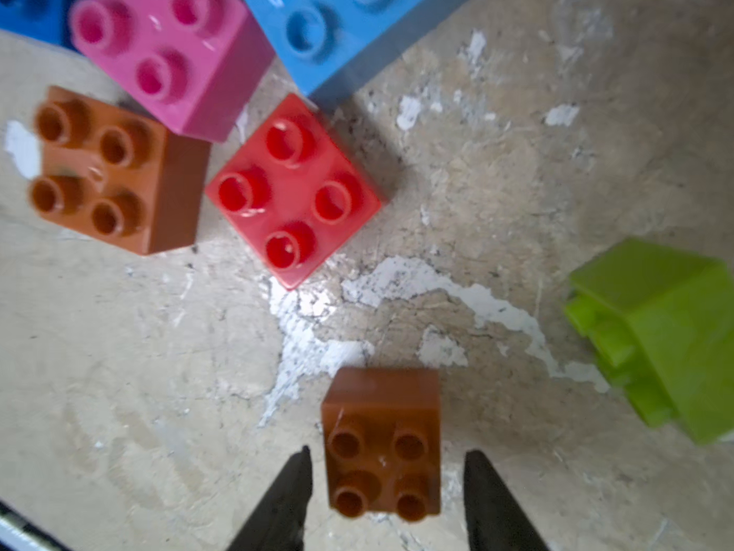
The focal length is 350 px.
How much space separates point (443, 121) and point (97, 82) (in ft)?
0.333

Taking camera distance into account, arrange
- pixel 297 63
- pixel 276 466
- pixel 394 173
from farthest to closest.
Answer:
pixel 276 466 → pixel 394 173 → pixel 297 63

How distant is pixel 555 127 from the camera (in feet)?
0.294

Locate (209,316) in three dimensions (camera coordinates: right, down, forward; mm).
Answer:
(-51, 12, 118)

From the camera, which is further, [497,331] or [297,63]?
[497,331]

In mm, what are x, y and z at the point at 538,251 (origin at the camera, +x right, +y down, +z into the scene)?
(48, -6, 97)

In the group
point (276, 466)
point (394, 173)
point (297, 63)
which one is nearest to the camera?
point (297, 63)

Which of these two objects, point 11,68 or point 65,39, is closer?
point 65,39

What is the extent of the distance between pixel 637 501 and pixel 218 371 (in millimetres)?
139

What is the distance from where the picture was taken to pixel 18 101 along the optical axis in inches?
4.43

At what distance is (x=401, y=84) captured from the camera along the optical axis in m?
0.094

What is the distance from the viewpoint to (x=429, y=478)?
0.313ft

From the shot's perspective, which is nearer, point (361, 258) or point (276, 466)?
point (361, 258)

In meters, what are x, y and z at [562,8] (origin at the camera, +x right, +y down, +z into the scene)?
(0.048, -0.061, 0.084)

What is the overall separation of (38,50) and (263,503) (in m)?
0.134

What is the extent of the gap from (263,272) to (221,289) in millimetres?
15

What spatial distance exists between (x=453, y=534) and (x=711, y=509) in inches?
3.11

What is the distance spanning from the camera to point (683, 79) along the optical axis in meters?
0.083

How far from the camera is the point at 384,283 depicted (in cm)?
10.6

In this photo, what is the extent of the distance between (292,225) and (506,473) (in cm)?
9.8

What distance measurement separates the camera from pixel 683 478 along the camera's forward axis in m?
0.103

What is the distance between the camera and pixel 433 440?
0.093 meters

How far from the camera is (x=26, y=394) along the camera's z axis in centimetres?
13.7
